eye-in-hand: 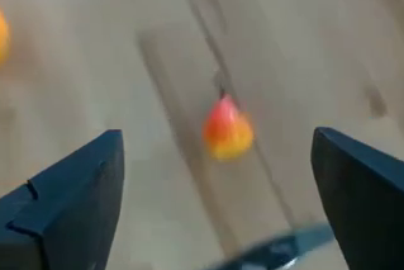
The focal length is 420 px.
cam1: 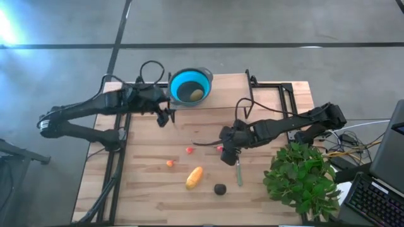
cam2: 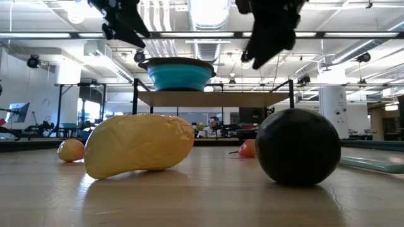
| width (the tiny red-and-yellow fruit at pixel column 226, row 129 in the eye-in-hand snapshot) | 2.9 cm |
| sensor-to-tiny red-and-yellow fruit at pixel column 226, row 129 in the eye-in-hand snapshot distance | 23.4 cm |
